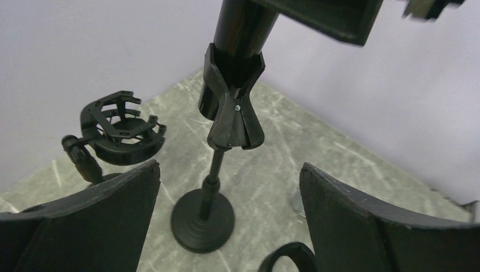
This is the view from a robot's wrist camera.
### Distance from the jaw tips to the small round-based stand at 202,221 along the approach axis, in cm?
6.9 cm.

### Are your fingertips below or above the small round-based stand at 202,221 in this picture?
Above.

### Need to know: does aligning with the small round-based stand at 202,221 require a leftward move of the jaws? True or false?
True.

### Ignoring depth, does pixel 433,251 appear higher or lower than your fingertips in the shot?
Lower.

